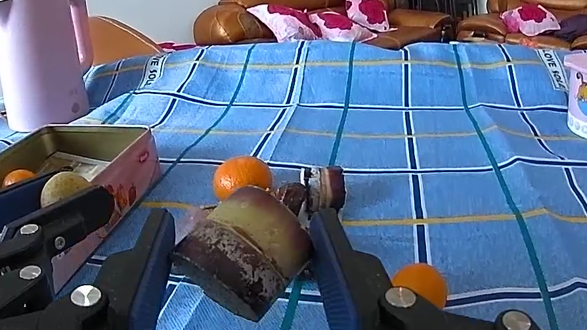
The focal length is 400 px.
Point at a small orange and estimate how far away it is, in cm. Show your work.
Location: (236, 173)
Endpoints: (213, 182), (269, 169)
Apparent size = √((269 − 213)² + (182 − 169)²) = 57 px
True size ≈ 4.5 cm
Distance = focal length × true size / apparent size = 400 × 4.5 / 57 = 31.6 cm
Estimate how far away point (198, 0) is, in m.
2.783
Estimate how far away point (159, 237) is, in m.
0.103
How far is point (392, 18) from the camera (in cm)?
331.2
